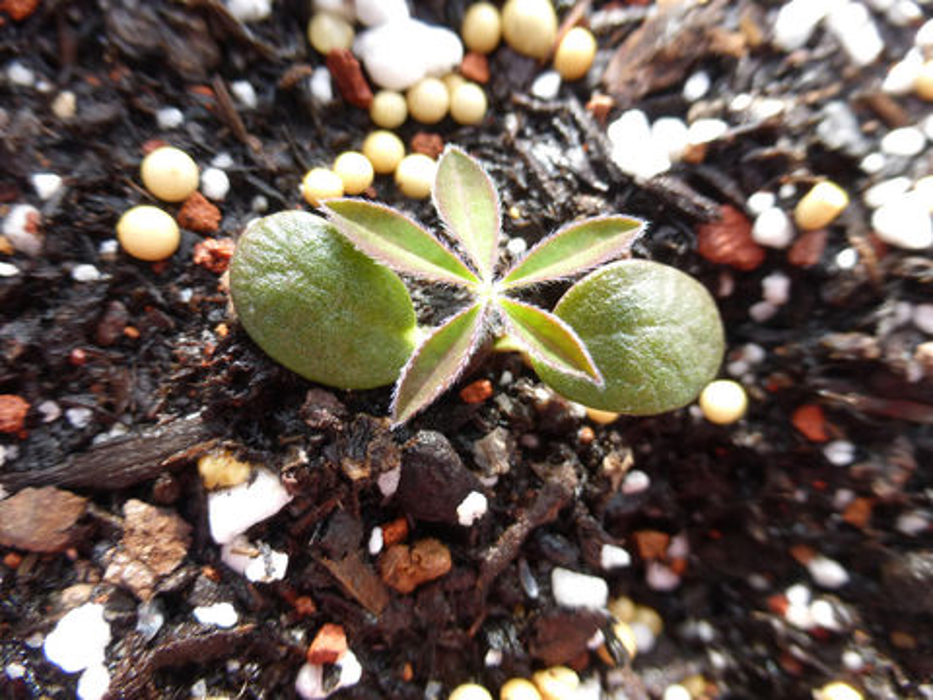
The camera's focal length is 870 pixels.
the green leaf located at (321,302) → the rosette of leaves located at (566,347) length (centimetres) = 1.4
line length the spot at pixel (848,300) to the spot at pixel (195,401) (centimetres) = 4.2
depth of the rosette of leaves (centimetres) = 4.8
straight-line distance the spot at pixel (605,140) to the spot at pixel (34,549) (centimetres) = 4.4
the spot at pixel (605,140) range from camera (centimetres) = 6.0
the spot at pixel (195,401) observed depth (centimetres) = 5.2
